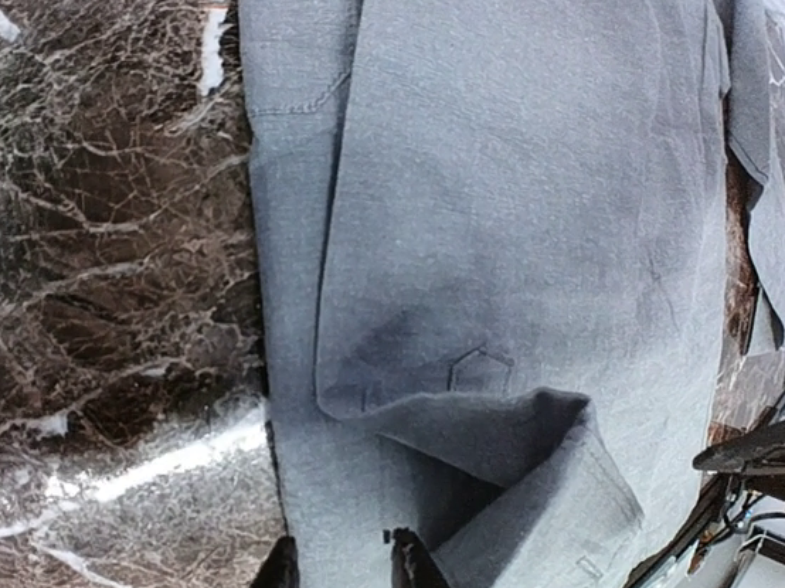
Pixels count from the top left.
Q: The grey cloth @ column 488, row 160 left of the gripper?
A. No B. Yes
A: A. No
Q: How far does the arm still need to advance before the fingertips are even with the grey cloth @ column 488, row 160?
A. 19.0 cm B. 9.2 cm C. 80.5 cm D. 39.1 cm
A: B. 9.2 cm
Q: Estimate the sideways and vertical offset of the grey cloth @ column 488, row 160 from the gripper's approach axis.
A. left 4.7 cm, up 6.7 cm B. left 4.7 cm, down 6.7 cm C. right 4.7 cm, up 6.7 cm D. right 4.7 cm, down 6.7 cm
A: C. right 4.7 cm, up 6.7 cm
